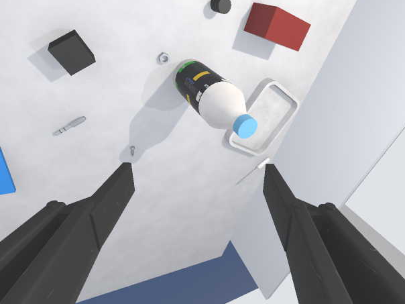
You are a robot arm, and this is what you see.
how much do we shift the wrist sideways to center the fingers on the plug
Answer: The horizontal offset in the image from the tool tip to the plug is 22.5 centimeters to the left.
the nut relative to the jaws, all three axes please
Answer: The three-part move needed to put the fingertips on the nut is 7.1 centimeters to the left, 7.2 centimeters up and 27.6 centimeters forward.
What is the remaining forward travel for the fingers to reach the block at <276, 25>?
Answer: In the pointing direction, the distance still to close between the jaws and the block at <276, 25> is 28.8 centimeters.
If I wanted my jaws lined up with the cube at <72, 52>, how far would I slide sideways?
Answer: Compared with the fingertips, the cube at <72, 52> sits off to the side by 17.5 centimeters to the left.
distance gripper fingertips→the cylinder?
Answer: Measured at the fingertips, my distance to the cylinder is 31.4 centimeters.
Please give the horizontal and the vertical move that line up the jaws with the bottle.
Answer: Centering the claw on the bottle means moving it 1.0 centimeters to the right and 2.5 centimeters up.
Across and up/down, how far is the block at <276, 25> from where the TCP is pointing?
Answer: Pointing the fingers straight at the block at <276, 25> calls for a shift of 11.7 centimeters to the right and 12.6 centimeters up.
